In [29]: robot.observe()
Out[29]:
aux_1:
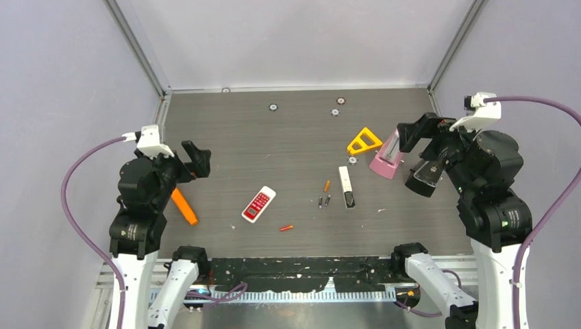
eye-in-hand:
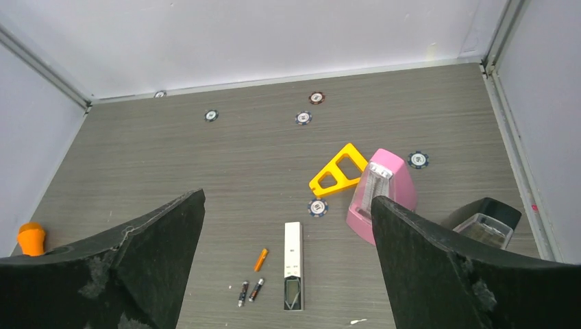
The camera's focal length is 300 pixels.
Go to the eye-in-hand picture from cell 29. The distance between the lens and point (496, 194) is 524 millimetres.
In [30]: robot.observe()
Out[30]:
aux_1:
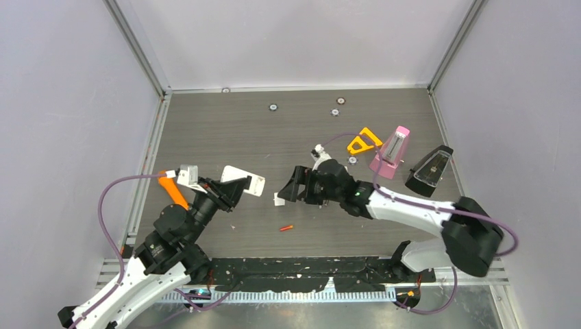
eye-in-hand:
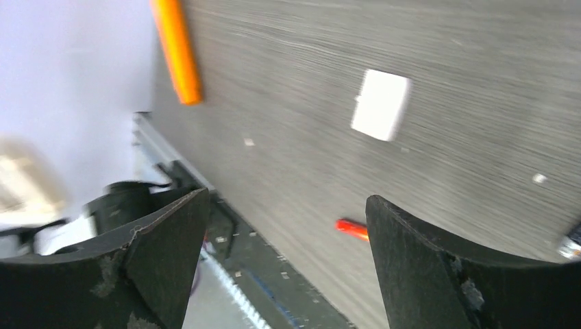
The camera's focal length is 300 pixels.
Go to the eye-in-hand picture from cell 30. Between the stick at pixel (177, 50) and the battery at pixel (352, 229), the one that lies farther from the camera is the stick.
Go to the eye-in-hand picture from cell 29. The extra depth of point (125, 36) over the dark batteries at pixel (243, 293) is 215 millimetres.
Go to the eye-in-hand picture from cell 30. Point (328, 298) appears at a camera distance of 296 millimetres.
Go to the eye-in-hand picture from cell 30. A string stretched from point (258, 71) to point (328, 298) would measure 255 millimetres.
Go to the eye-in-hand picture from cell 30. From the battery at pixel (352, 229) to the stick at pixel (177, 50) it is 346 millimetres.
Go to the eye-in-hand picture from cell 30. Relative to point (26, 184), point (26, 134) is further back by 412 millimetres.
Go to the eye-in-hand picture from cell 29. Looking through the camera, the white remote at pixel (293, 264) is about 520 millimetres away.
